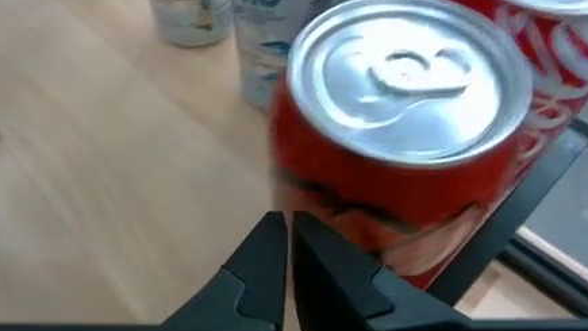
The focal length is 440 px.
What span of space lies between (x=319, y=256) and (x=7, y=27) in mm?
322

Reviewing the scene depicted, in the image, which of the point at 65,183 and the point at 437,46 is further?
the point at 65,183

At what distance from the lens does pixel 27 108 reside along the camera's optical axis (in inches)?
10.07

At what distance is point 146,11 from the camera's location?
305 mm

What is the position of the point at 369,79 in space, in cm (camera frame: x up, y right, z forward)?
(2.0, 1.7, 10.1)

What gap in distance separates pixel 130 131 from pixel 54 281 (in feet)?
0.591

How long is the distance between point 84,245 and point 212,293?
0.564 feet

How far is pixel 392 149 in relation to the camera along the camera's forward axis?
3.59 inches

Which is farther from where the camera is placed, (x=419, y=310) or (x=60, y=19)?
(x=60, y=19)

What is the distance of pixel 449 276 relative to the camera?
7.16 inches

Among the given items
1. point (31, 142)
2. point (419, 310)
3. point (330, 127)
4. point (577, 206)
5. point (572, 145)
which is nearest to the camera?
point (419, 310)

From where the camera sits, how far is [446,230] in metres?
0.110

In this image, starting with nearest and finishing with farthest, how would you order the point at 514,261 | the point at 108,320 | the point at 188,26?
the point at 188,26 → the point at 108,320 → the point at 514,261

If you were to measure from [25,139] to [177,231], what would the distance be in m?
0.115

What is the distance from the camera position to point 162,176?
0.231 metres

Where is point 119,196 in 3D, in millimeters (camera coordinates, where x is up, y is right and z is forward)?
(-16, -92, 224)

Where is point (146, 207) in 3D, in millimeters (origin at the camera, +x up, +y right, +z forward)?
(-21, -76, 221)

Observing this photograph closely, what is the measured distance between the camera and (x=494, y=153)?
0.309 feet

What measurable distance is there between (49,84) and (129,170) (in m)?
0.094

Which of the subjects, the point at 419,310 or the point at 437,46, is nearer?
the point at 419,310

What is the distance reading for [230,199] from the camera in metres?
0.224

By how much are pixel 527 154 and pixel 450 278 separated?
0.187ft

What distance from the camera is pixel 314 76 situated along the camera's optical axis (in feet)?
0.331
